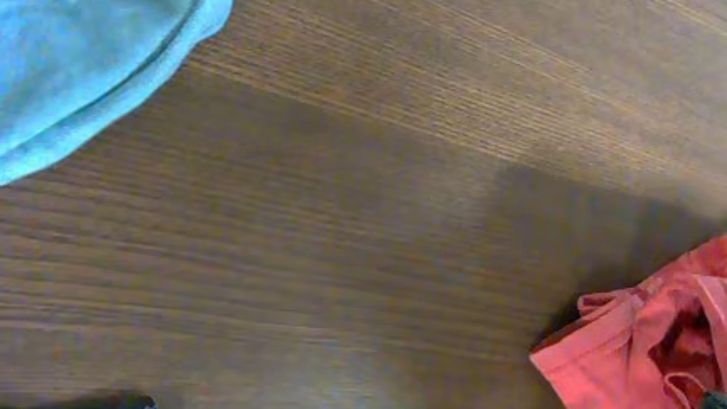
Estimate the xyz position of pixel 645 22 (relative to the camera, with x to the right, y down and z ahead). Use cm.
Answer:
(17.0, -11.0, 31.6)

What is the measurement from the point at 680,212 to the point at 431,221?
0.180 metres

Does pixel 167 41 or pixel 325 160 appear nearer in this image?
pixel 167 41

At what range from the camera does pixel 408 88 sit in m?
0.260

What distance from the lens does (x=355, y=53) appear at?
0.825 feet

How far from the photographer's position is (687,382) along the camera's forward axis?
0.246 meters

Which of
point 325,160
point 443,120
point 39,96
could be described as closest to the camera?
point 39,96

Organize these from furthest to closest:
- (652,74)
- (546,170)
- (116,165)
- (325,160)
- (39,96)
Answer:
(652,74) > (546,170) > (325,160) > (116,165) > (39,96)

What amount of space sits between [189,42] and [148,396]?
0.134 meters

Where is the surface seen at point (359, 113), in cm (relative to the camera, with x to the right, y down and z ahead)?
(-0.1, -4.1, 25.2)

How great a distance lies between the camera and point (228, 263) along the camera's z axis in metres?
0.231

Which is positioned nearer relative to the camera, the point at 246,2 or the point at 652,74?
the point at 246,2

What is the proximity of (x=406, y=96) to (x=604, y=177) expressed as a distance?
0.132 meters

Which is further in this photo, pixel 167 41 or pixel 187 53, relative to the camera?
pixel 187 53

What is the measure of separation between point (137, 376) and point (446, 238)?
0.476 feet

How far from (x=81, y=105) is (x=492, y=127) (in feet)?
0.587

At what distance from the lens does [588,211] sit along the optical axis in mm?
299

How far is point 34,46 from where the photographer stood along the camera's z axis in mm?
190

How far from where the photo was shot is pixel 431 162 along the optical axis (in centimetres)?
26.4

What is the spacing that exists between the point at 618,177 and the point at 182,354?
0.815ft

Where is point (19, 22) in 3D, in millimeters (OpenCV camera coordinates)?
(-108, -57, 190)

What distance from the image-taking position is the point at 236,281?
23.2cm

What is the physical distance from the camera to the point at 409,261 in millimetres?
259
